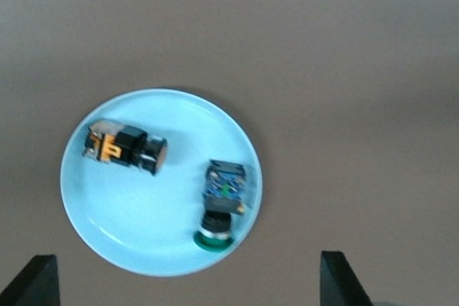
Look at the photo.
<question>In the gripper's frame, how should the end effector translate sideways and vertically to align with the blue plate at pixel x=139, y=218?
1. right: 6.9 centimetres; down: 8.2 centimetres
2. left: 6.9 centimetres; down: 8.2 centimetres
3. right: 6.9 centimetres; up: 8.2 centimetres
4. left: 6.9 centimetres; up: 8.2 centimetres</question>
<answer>2.</answer>
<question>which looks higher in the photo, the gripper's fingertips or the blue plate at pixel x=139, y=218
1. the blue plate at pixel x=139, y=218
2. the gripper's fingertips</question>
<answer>1.</answer>
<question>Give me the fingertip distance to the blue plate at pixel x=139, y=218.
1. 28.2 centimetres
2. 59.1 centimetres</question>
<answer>1.</answer>
